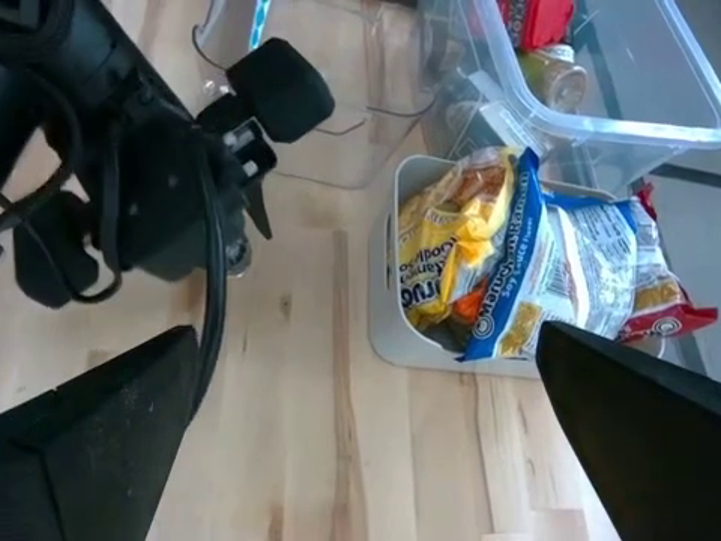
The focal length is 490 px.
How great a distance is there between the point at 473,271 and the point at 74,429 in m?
0.26

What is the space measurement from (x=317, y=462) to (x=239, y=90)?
23.4 cm

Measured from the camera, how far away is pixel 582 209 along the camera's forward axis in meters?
0.34

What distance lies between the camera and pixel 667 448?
0.244ft

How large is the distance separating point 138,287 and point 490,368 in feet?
0.86

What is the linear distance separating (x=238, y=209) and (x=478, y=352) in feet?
0.58

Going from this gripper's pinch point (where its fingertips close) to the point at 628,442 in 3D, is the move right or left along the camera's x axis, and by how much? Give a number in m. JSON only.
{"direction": "right", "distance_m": 0.039}

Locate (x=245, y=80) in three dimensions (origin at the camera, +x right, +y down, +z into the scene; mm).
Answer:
(-60, -99, 252)

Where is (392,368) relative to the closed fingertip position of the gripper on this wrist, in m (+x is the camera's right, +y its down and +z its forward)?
(0.019, 0.055, 0.256)

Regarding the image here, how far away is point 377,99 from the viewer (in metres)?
0.47

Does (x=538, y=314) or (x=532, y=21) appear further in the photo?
(x=532, y=21)

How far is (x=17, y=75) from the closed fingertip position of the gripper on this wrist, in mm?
151

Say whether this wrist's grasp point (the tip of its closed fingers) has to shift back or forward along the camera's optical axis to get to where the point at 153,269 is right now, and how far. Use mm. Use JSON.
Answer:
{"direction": "forward", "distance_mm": 95}

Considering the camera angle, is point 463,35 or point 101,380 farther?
point 463,35

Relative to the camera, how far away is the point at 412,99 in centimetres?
48.6

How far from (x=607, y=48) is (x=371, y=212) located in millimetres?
275

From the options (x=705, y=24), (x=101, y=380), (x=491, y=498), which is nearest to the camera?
(x=101, y=380)

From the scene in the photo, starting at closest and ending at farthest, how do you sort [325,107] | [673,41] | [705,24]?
[325,107]
[673,41]
[705,24]

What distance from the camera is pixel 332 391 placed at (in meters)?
0.34

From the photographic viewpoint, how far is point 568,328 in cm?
10.3

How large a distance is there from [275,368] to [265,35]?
0.32 meters

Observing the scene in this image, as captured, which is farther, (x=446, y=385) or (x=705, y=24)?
(x=705, y=24)

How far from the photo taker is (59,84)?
0.588 feet

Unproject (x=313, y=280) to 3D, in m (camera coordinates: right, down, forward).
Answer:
(-0.037, 0.008, 0.375)

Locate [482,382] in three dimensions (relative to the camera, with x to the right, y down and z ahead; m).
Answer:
(0.094, 0.086, 0.383)

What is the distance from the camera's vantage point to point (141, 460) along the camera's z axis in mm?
78

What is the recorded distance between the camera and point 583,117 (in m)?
0.31
